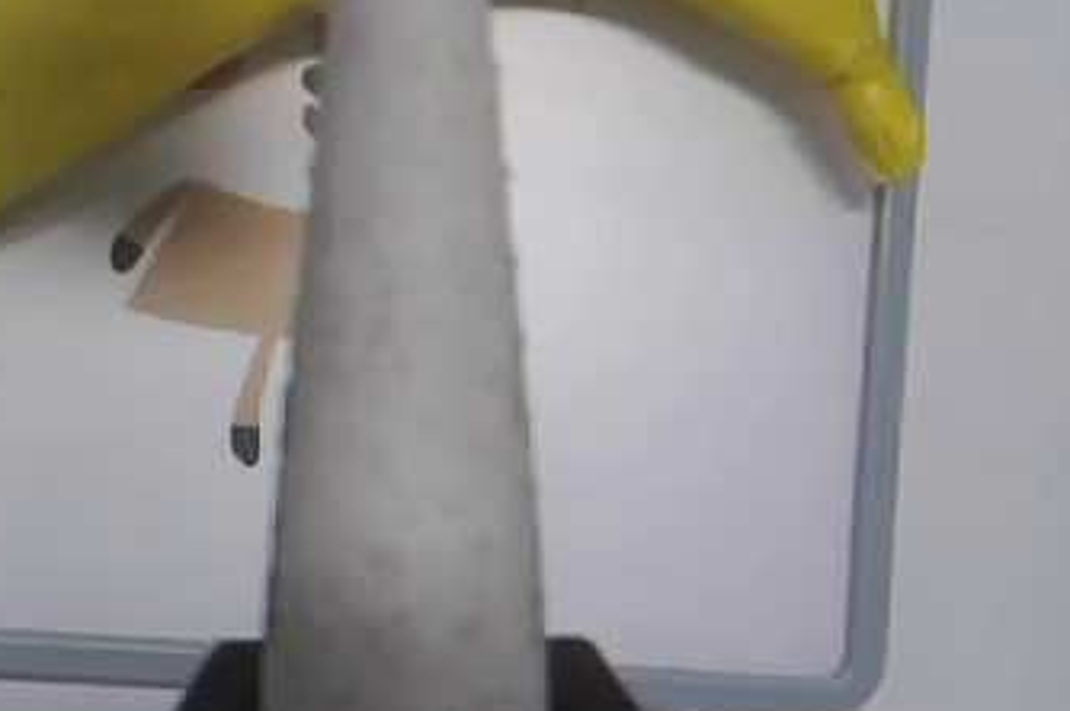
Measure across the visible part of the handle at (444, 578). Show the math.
Actual size ~ 1.6 cm
Edges: (273, 578), (539, 578)
Apparent size = 539 - 273 = 266 px
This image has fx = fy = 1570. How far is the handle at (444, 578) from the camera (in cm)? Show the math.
Depth = focal length * actual size / apparent size = 1570 * 1.6 / 266 = 9.4 cm
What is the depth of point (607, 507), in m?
0.282
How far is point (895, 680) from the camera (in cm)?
29.3
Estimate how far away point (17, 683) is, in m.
0.277
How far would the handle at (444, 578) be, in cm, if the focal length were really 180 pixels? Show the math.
Depth = focal length * actual size / apparent size = 180 * 1.6 / 266 = 1.1 cm
